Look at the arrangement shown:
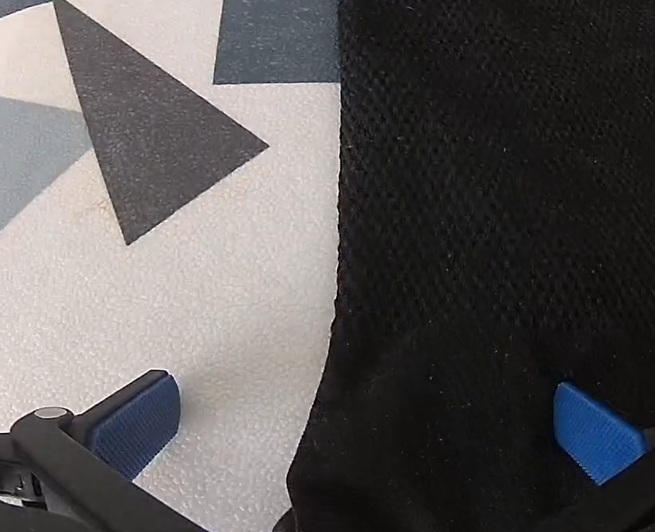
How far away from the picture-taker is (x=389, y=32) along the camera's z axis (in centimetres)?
18.8

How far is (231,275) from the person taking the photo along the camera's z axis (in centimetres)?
16.9

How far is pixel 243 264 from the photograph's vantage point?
17.0 centimetres

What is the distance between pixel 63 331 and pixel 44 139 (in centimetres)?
7.4

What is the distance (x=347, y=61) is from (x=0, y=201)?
0.129m

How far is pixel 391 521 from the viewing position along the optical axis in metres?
0.138

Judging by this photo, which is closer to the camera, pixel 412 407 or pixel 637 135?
pixel 412 407

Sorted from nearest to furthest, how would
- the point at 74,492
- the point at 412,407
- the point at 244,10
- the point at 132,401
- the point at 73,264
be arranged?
the point at 74,492 → the point at 132,401 → the point at 412,407 → the point at 73,264 → the point at 244,10

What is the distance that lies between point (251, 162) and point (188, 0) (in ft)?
0.278

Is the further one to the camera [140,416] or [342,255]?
[342,255]

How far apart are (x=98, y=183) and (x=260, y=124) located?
0.057 m

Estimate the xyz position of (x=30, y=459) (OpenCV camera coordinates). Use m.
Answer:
(-0.048, 0.031, 0.082)

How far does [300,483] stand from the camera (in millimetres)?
143

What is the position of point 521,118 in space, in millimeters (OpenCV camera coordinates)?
(61, -46, 175)

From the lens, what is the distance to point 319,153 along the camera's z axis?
183 millimetres

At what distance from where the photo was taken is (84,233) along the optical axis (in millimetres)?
176

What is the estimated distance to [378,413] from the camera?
14.6cm

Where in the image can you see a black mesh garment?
[584, 97]
